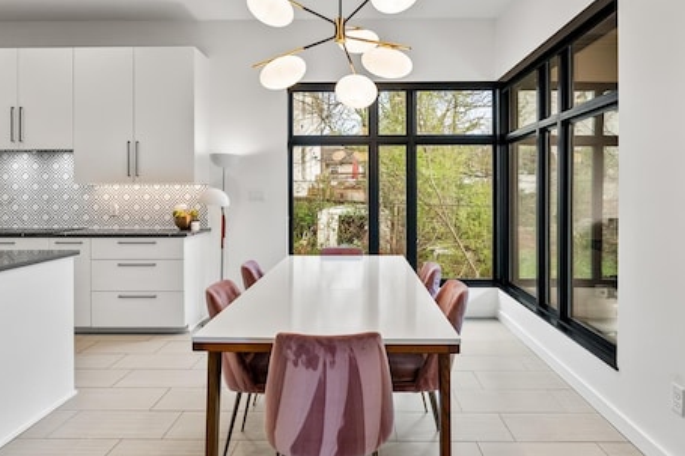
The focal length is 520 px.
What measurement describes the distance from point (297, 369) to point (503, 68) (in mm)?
3951

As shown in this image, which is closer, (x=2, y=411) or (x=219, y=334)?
(x=219, y=334)

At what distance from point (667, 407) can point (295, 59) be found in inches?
92.5

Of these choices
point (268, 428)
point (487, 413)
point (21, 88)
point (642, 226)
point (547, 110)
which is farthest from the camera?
point (21, 88)

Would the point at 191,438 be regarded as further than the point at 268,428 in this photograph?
Yes

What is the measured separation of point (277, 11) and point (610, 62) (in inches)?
76.4

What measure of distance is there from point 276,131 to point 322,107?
534 mm

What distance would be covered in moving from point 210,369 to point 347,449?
0.58 m

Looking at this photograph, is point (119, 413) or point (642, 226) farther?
point (119, 413)

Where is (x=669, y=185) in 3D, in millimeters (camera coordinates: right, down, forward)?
(1446, -188, 2250)

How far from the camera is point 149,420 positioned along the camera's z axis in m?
2.90

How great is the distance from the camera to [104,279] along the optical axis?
14.9 feet

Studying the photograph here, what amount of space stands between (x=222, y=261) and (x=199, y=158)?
3.34ft

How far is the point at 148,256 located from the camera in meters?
4.51

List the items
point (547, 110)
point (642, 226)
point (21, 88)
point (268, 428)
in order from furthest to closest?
point (21, 88) > point (547, 110) > point (642, 226) > point (268, 428)

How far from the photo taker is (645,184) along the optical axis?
8.06ft

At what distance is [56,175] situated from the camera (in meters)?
5.02

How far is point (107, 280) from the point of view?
14.9 ft

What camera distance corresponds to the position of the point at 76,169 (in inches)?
185

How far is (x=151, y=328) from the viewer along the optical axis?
4.58 m

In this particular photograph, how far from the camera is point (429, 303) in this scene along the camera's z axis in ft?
7.42

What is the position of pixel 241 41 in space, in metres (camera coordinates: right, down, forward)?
(-0.99, -1.83, 4.99)

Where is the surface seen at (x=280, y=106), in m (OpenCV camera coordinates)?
(-0.60, -1.20, 5.03)
